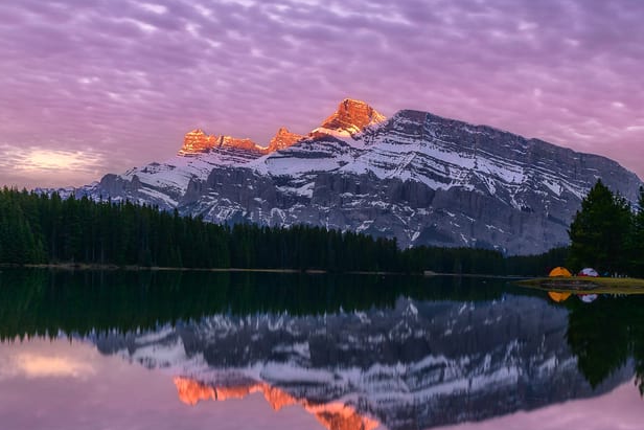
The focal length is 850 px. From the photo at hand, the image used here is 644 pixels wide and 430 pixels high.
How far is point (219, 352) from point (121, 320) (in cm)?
1876

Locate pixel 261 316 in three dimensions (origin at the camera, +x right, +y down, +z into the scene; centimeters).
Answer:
(-433, 770, 6440)

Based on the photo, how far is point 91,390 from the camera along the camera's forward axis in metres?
27.9

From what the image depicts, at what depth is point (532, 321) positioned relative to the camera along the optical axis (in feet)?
206

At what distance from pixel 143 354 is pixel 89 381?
7844mm

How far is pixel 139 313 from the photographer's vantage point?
6361 centimetres

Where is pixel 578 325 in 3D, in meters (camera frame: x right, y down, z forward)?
(17.94, 7.72, 56.96)

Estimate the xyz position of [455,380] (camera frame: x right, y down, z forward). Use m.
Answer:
(5.03, 6.26, 31.26)

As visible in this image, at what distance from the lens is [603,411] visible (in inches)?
940

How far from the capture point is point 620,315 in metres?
68.6

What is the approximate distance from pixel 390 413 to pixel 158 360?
14.4 metres

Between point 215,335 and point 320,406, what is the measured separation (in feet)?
75.7

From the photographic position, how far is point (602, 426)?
21722 mm

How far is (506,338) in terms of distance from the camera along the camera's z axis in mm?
49095

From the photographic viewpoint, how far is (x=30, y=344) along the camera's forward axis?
133 ft

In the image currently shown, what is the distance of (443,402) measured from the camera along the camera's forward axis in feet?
86.3
